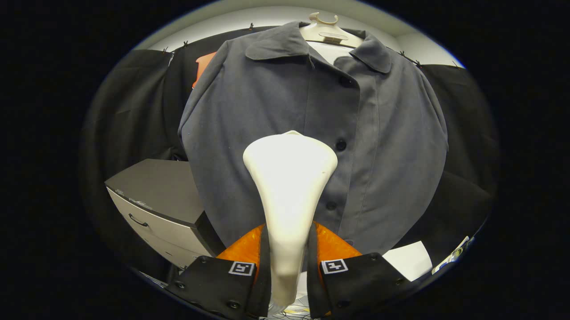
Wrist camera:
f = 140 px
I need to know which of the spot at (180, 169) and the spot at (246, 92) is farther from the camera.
The spot at (180, 169).
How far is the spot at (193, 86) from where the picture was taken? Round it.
27 inches.
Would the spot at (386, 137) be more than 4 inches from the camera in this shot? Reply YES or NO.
YES.
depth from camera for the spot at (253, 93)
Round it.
7 inches.
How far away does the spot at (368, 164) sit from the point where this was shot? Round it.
7 inches.
